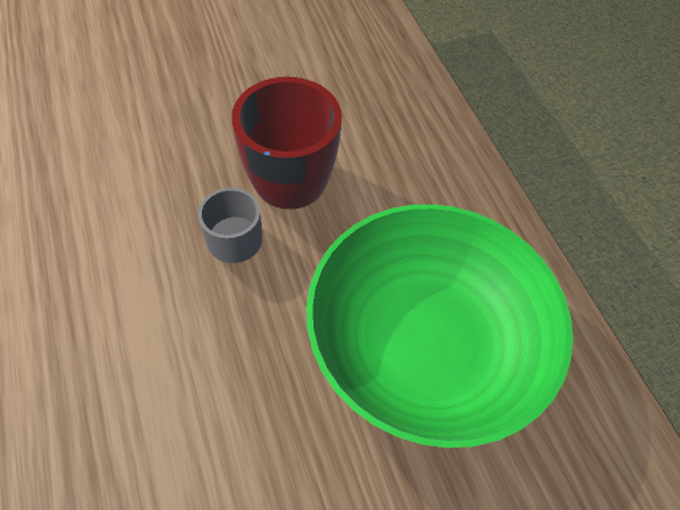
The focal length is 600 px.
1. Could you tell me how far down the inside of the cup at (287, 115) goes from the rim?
5.3 centimeters
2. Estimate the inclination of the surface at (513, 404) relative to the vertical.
38 deg
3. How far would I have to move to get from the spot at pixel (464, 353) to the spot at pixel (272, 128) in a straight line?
17.2 centimeters
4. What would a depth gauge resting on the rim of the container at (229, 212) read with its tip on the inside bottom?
2.5 centimeters
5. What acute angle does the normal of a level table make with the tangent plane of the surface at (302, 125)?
8 deg
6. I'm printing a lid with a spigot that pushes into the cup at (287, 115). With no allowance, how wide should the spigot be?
5.1 centimeters
